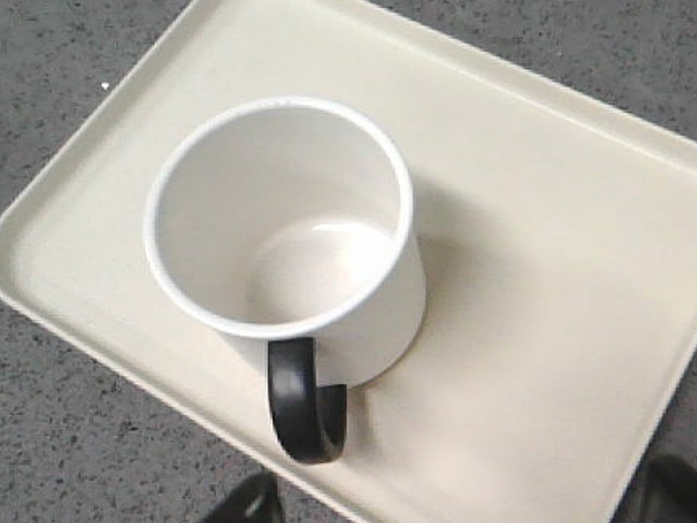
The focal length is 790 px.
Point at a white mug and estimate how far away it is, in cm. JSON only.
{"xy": [279, 221], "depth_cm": 36.1}
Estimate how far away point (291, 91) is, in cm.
40.4
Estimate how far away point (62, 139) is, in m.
0.40
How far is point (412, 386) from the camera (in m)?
0.34
